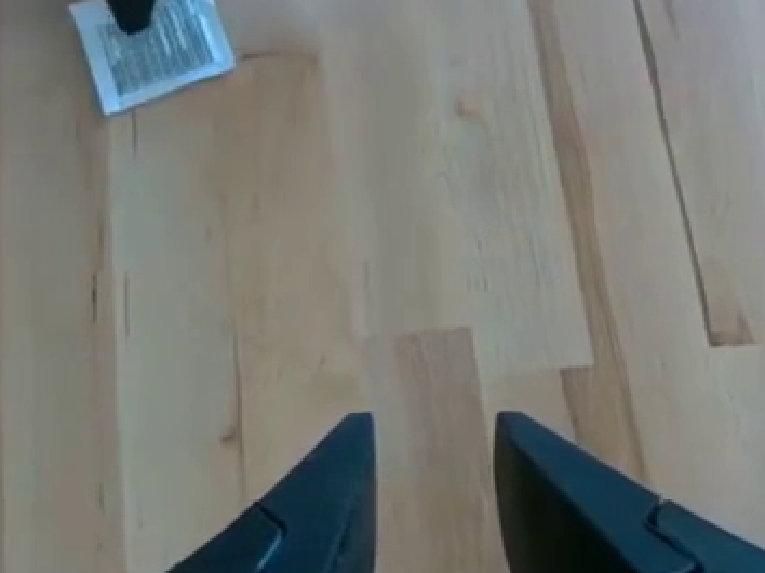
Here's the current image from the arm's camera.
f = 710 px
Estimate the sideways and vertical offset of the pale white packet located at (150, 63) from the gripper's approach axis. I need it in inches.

4.2 in to the left, 2.3 in up

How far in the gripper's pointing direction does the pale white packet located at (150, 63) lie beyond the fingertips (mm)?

213 mm

